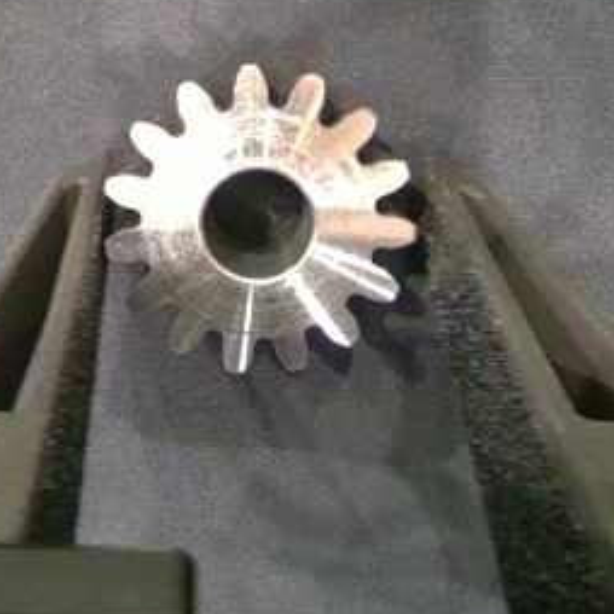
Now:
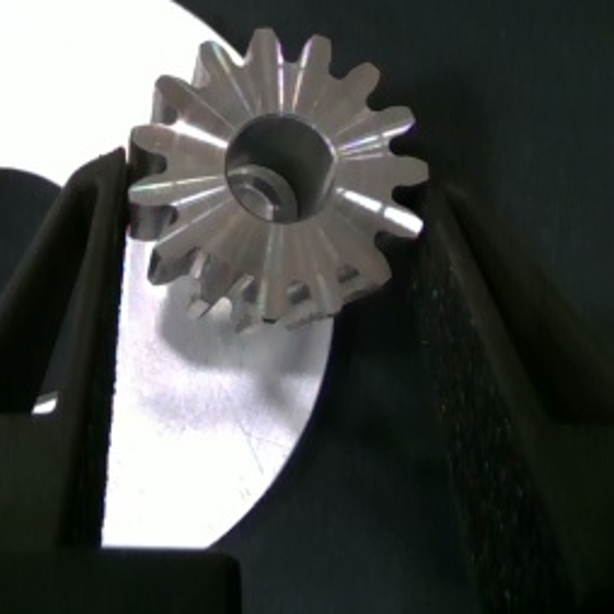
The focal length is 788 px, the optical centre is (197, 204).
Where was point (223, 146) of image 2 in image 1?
moved
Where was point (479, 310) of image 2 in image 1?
on the gripper
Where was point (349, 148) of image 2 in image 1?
moved
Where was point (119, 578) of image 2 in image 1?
on the gripper
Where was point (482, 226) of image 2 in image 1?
on the gripper
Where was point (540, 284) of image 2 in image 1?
on the gripper
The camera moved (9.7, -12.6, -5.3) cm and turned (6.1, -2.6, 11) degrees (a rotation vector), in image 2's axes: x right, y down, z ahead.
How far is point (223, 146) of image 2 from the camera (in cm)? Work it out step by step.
In image 1: it moved, so can't triangulate
Depth ≈ 11.3 cm
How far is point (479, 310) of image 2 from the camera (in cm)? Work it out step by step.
In image 1: it moves with the camera, so can't triangulate
Depth ≈ 9.2 cm
